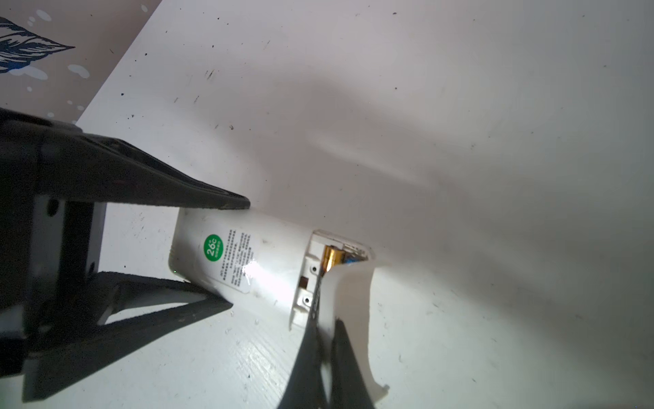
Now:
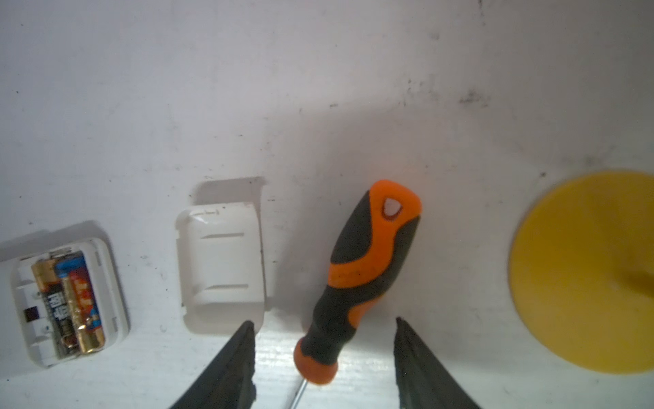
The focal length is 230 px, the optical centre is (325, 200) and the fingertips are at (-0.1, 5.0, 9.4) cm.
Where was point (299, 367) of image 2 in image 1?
out of view
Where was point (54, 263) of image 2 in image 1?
[342, 256]
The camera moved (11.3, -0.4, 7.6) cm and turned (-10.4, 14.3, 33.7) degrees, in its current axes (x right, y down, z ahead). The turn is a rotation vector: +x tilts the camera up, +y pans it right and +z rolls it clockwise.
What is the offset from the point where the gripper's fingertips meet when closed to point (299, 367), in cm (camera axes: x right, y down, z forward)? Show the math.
In image 1: out of view, so can't triangulate
Depth ~ 8.9 cm
Right of the camera ~ -1.0 cm
Down from the camera ~ 6.1 cm
Offset = (right, down, depth) - fingertips = (-1.0, 6.1, 8.9) - (-0.1, 5.0, 9.4) = (-0.9, 1.1, -0.5) cm
Between the fingers? yes
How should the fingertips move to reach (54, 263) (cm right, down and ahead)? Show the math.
In image 1: (342, 256)
Lens distortion: small
Without the rotation = (342, 256) rotated by (10.4, -14.3, -33.7) degrees = (303, 213)
Shift in x = 303 - 54 = 249 px
Pixels from centre = 303 - 325 = -22 px
Depth = (focal length * move right - pixels from centre * move ahead) / shift = (230 * 11.3 - (-22) * 7.6) / 249 = (2599 - (-167.2)) / 249 = 2766.2 / 249 = 11.1 cm
Right of the camera = (x - centre x) * depth / focal length = (54 - 325) * 11.1 / 230 = -13.1 cm
Down from the camera = (y - centre y) * depth / focal length = (263 - 200) * 11.1 / 230 = 3.0 cm
Offset = (right, down, depth) - fingertips = (-13.1, 3.0, 11.1) - (-0.1, 5.0, 9.4) = (-13.0, -2.0, 1.7) cm
Between the fingers? no
